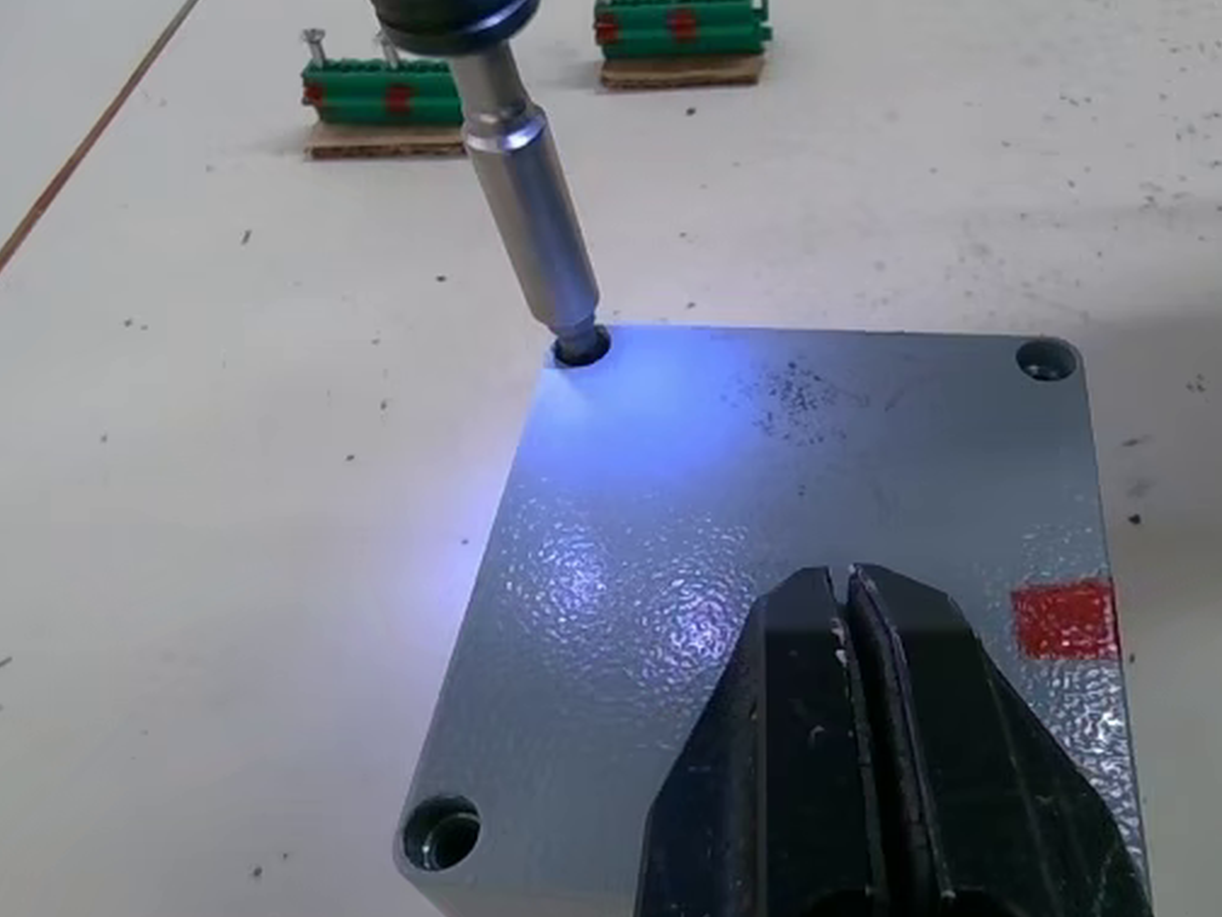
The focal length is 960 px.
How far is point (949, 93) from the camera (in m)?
0.25
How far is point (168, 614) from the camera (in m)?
0.17
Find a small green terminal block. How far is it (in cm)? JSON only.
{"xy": [687, 20], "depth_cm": 25.0}
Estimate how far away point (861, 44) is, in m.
0.26
